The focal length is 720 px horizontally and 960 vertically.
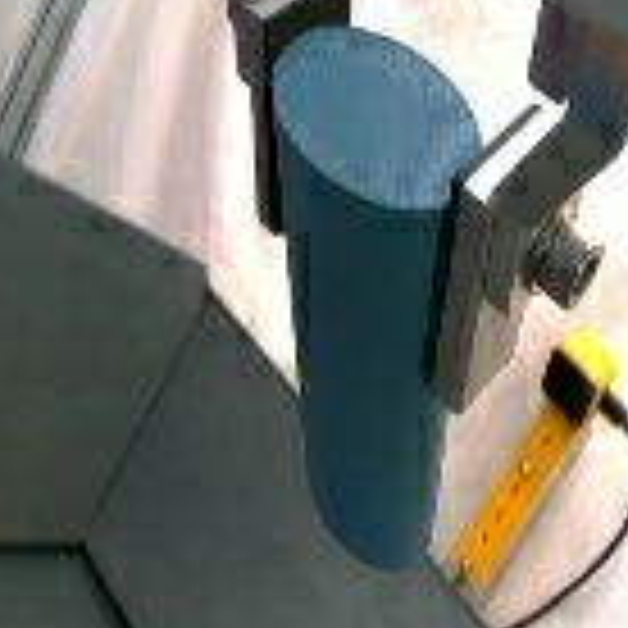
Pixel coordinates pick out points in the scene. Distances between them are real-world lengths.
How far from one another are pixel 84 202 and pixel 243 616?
0.270m

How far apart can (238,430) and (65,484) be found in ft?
0.468

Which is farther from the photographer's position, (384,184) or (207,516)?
(207,516)

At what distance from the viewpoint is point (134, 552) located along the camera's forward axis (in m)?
0.532

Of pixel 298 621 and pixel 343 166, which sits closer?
pixel 343 166

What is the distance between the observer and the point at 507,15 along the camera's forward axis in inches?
28.86

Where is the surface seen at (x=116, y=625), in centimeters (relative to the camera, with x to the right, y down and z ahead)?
(-14.4, 17.0, 50.6)

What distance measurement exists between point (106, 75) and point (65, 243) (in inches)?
18.46

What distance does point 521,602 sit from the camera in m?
0.595

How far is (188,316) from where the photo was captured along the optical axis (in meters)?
0.664

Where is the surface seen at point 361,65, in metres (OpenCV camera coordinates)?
(0.009, -0.034, 0.134)

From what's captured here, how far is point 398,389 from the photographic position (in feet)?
0.452

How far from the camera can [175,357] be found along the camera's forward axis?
64.1cm

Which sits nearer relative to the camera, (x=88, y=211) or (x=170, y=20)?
(x=88, y=211)

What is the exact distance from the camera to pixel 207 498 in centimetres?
56.2

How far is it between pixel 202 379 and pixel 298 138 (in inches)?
20.39

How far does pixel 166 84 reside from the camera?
915mm

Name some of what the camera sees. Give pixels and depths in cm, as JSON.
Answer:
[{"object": "oval peg", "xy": [370, 311], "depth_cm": 12.7}]
